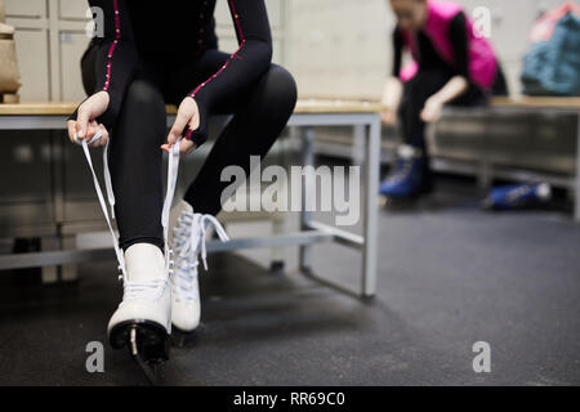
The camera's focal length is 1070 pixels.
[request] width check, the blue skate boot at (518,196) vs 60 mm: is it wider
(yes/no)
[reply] Yes.
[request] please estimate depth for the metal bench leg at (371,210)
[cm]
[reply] 247.9 cm.
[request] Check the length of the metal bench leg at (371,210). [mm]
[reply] 419 mm.
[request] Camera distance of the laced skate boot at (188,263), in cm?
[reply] 215.6 cm.
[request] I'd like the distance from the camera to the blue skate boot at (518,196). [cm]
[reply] 392.6 cm.
